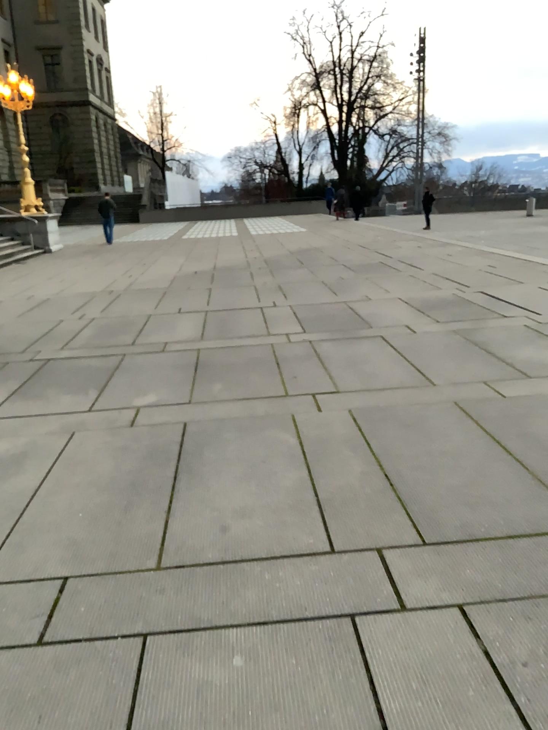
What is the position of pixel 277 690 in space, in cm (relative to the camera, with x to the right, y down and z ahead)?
(1, 104, 190)

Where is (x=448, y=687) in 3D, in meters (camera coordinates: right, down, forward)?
(0.54, 1.02, 1.88)

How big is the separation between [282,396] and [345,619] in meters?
2.52

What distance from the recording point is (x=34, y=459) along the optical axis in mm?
3734

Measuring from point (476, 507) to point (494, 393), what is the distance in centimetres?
168

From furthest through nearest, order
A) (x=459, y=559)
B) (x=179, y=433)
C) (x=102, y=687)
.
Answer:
(x=179, y=433)
(x=459, y=559)
(x=102, y=687)

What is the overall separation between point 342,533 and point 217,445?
50.4 inches

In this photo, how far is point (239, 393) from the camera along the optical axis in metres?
4.73

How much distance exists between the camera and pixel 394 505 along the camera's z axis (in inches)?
117

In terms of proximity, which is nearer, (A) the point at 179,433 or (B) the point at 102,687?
(B) the point at 102,687

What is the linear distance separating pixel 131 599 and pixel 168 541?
0.40 m

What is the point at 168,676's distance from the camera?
1.98 meters

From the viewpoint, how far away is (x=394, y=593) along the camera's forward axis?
2314 millimetres

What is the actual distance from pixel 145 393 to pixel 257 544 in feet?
7.87

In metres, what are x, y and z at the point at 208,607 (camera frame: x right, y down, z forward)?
(-0.24, 0.95, 2.30)

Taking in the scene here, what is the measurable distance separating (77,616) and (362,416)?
236 cm

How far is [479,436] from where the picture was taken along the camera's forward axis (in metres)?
3.71

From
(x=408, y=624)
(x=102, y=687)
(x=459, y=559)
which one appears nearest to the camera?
(x=102, y=687)

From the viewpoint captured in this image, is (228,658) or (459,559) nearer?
(228,658)

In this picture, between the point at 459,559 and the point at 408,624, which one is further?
the point at 459,559

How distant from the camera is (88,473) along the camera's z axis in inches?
138

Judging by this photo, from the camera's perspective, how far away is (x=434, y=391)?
14.9ft

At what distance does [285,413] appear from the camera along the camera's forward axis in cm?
428
